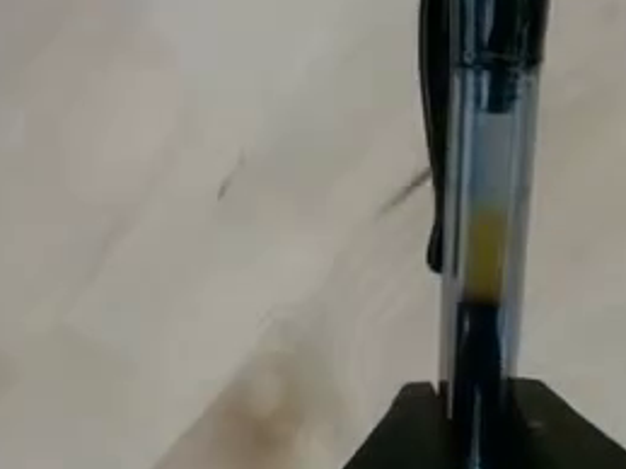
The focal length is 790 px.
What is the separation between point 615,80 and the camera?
0.619ft

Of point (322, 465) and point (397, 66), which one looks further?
point (322, 465)

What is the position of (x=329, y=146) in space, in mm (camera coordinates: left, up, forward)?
(-5, 22, 201)

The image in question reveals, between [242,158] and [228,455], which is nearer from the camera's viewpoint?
[242,158]

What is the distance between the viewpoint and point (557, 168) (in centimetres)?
19.5

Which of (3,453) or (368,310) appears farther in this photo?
(3,453)

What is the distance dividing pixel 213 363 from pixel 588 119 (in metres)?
0.119

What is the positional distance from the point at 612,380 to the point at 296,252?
0.094 metres

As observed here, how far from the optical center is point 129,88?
0.666 feet

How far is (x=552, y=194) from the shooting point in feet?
0.647

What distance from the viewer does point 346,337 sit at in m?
0.213

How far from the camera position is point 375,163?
0.201 metres

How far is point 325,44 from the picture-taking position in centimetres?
19.5

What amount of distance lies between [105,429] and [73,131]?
0.085 meters

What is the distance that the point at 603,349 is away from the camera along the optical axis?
20.6 cm

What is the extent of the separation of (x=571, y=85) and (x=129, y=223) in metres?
0.119

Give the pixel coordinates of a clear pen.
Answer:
(484, 177)

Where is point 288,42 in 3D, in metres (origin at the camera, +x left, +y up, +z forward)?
(0.006, 0.047, 0.196)
